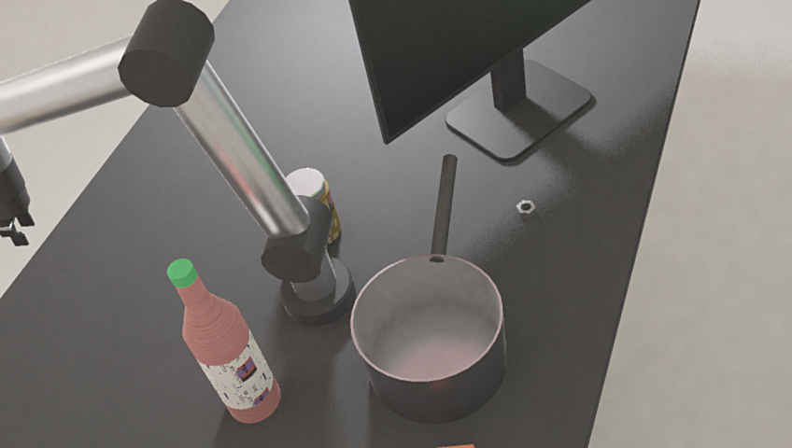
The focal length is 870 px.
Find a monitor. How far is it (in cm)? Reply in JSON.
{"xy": [457, 54], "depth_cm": 133.5}
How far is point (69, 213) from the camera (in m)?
1.546
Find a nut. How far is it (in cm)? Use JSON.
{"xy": [526, 205], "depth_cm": 137.1}
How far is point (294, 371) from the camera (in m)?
1.249
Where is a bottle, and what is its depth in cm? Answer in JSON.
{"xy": [224, 348], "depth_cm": 107.2}
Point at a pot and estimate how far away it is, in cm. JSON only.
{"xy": [432, 329], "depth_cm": 125.2}
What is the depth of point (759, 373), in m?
2.142
